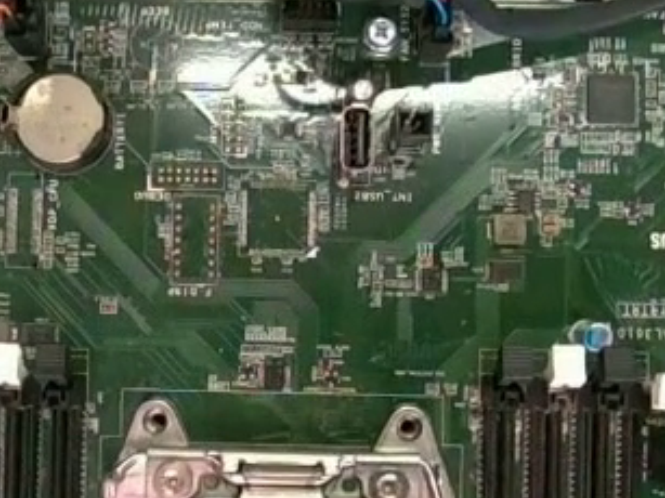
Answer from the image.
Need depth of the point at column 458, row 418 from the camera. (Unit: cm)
Depth: 18.9 cm.

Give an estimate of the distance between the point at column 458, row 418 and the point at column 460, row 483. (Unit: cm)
About 1.4 cm.

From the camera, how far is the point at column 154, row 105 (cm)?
Maybe 19.4 cm.

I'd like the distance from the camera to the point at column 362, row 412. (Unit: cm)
I'd say 18.9 cm.

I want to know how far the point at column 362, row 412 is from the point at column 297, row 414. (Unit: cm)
About 1.4 cm.

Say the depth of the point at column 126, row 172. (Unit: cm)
Roughly 19.2 cm from the viewpoint.

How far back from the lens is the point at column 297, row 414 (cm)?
The point at column 297, row 414 sits about 18.8 cm away.

